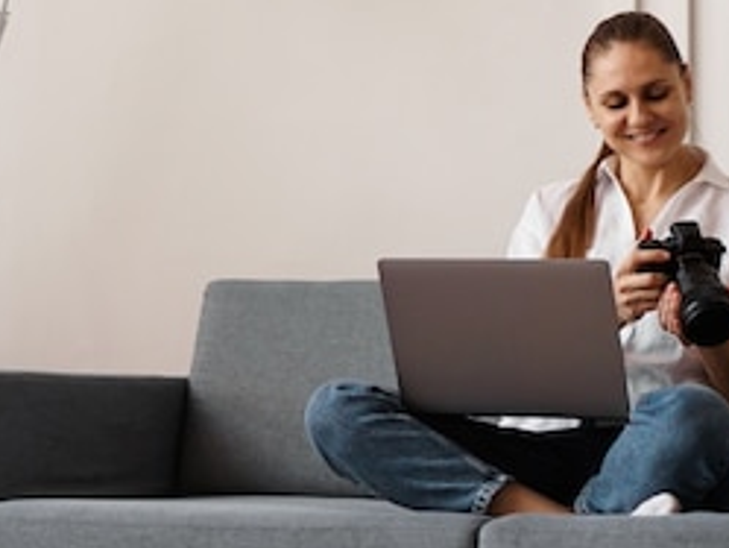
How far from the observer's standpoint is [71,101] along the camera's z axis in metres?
4.01

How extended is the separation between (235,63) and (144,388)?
76 cm

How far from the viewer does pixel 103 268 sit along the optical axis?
3.95 m

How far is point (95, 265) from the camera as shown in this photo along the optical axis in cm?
396

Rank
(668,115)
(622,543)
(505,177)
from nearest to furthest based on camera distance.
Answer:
(622,543) < (668,115) < (505,177)

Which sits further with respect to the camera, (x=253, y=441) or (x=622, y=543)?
(x=253, y=441)

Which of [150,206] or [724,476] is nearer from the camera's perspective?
[724,476]

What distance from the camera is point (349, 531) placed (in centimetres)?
268

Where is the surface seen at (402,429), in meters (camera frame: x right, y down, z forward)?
(0.05, 0.19, 2.86)

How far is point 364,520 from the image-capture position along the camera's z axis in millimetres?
2685

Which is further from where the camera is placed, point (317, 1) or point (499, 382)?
point (317, 1)

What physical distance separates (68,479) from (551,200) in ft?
2.48

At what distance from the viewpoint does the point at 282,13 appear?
385cm

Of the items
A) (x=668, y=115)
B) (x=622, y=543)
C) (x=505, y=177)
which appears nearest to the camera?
(x=622, y=543)

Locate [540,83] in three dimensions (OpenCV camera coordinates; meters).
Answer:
(0.28, -0.30, 3.67)

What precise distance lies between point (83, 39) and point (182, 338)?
0.56 metres

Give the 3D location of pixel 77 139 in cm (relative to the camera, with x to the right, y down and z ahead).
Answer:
(-49, -23, 400)

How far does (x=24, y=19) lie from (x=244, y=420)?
1.03 metres

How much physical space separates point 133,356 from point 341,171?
485 millimetres

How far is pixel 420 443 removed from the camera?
9.31ft

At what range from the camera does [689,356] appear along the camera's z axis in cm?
298

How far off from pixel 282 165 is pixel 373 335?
1.86ft

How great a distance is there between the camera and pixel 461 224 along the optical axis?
370 centimetres
